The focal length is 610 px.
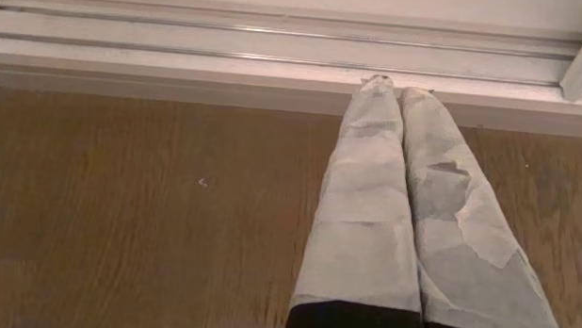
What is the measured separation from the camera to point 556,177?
2.467 ft

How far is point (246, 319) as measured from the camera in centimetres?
70.4

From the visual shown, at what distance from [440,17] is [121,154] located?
44.2 centimetres

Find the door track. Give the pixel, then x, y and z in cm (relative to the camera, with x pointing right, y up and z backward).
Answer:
(281, 42), at (-1.1, 15.2, -76.1)

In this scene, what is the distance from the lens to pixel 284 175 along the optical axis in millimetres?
769

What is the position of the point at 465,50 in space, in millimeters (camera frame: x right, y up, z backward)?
(221, 143, -747)

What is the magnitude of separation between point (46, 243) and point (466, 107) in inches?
20.92

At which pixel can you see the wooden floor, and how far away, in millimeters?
(17, 264), 740 millimeters

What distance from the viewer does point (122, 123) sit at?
807 mm

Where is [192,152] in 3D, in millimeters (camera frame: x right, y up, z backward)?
(-123, 16, -786)

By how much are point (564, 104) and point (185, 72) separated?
18.40 inches

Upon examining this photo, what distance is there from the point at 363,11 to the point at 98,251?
1.430ft

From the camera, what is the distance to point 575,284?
2.306ft

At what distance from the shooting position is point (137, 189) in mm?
770

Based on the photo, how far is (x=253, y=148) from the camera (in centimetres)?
78.5

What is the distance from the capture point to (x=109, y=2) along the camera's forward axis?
0.791 m
